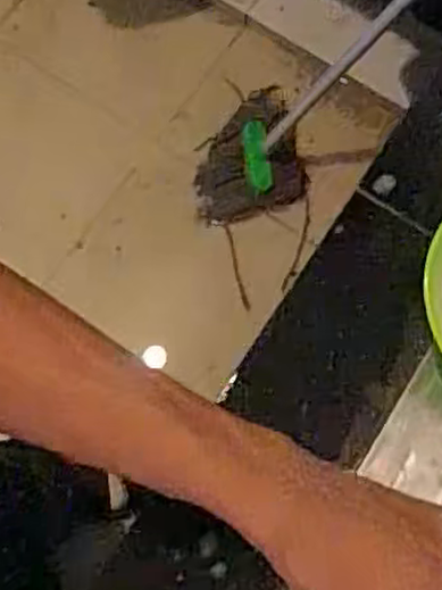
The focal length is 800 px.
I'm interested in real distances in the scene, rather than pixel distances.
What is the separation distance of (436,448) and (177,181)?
98.0cm

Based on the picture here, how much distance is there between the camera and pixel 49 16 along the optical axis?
1.509 meters

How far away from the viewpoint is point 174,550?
540 mm

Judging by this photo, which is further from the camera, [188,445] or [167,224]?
[167,224]

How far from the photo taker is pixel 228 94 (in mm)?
1439

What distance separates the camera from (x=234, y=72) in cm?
143.9

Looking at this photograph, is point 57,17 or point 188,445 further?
point 57,17

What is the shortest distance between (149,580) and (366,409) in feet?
0.571

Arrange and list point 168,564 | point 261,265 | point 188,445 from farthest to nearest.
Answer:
point 261,265 → point 168,564 → point 188,445

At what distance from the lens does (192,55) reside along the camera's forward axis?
147.8 centimetres

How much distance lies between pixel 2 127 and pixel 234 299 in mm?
548

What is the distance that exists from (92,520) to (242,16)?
1117 mm

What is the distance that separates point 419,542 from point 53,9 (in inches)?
53.51

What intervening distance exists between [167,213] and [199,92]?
237mm

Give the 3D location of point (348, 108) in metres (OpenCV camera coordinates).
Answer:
(0.223, -0.327, 1.359)

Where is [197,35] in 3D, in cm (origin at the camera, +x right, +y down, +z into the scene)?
(-4.7, -49.3, 146.9)

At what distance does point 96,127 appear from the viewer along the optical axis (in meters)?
1.498

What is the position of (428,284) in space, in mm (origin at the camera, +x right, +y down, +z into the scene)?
(137, -8, 522)

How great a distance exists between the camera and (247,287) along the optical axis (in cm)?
141.7

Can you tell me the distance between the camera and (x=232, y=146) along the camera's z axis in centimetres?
142.3

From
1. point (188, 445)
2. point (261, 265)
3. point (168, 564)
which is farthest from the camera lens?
point (261, 265)

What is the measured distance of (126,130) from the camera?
4.871ft
